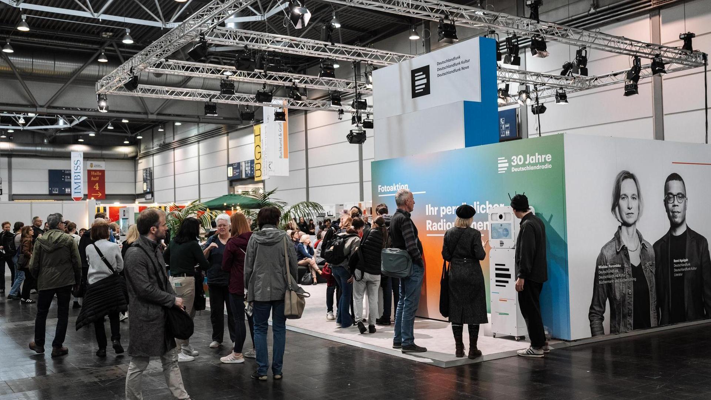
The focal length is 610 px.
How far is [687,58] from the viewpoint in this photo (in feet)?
37.3

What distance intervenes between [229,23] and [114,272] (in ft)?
29.3

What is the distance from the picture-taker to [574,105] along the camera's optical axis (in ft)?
45.0

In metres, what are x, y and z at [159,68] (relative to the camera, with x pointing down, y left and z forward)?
(-3.09, 4.60, 14.31)

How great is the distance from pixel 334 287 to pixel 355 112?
30.8ft

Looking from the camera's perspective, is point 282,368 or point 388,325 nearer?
point 282,368

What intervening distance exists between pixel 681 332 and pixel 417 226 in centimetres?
320

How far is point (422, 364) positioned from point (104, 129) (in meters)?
30.4

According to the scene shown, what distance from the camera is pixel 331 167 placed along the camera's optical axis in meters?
20.1

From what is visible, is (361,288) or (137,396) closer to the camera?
(137,396)

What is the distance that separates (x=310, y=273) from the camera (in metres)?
12.8

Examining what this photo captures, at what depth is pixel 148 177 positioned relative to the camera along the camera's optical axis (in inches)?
1300

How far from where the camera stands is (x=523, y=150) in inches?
256

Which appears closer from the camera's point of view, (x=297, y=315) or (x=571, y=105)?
(x=297, y=315)

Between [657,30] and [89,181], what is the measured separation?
2758 cm

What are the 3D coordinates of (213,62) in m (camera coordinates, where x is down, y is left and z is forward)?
(-4.51, 4.66, 20.02)

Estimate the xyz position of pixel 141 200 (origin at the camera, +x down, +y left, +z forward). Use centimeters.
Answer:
(5, 1206, 3434)

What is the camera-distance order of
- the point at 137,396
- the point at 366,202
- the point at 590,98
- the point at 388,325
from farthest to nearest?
the point at 366,202 → the point at 590,98 → the point at 388,325 → the point at 137,396

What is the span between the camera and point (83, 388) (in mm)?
4902

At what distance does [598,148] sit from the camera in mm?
6375

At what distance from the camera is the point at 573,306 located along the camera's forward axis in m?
6.11

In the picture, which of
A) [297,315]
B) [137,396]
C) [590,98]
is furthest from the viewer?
[590,98]

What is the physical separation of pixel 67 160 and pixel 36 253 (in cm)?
2873
